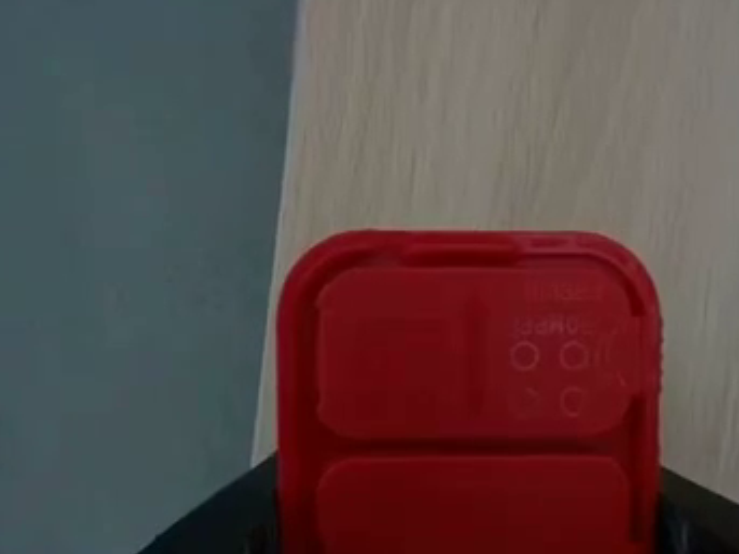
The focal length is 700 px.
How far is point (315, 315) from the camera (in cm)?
8.5
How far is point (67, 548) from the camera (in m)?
1.175
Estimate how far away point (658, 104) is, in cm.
28.2
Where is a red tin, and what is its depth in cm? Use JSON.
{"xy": [466, 537], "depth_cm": 8.5}
